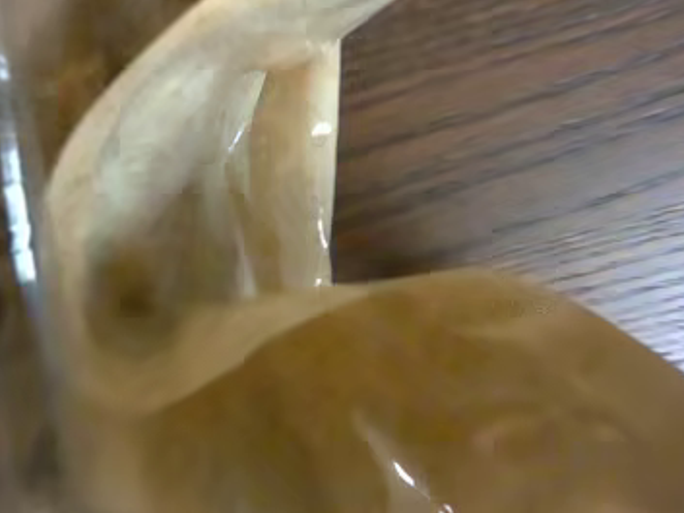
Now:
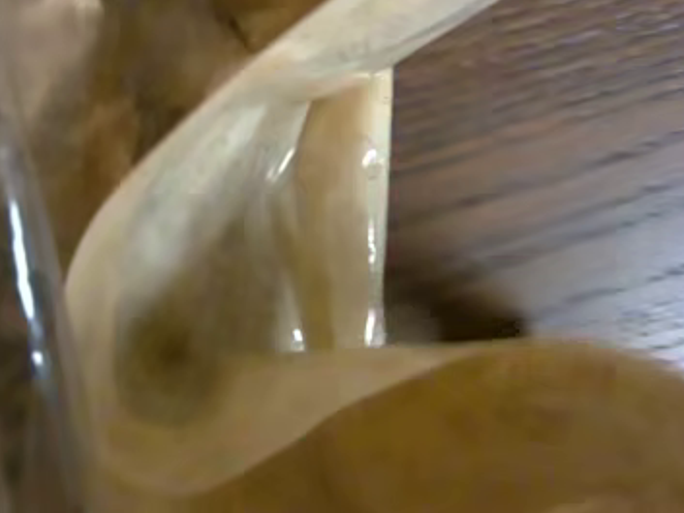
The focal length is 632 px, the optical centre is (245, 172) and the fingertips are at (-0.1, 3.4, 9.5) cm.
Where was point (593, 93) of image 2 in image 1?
[515, 37]
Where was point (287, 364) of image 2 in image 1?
[238, 309]
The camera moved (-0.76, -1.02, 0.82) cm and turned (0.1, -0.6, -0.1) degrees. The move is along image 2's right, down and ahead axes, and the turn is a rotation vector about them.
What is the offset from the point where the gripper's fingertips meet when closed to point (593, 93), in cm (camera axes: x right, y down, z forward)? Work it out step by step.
Same point in image 1: (515, 37)
Lens distortion: small
Without the rotation = (515, 37) rotated by (-0.1, 0.6, 0.1) degrees = (523, 38)
Disparity in x = 523 - 593 = -70 px
Pixels from centre = 523 - 245 = 278 px
Depth = (focal length * move right - pixels from centre * move ahead) / disparity = (632 * (-0.76) - 278 * 0.82) / (-70) = (-480.32 - 227.96) / (-70) = -708.28 / (-70) = 10.1 cm
Right of the camera = (x - centre x) * depth / focal length = (593 - 245) * 10.1 / 632 = 5.6 cm
Down from the camera = (y - centre y) * depth / focal length = (93 - 172) * 10.1 / 632 = -1.3 cm
Offset = (right, down, depth) - fingertips = (5.6, -1.3, 10.1) - (-0.1, 3.4, 9.5) = (5.7, -4.7, 0.6) cm
If I closed now, would that point be between the fingertips? no
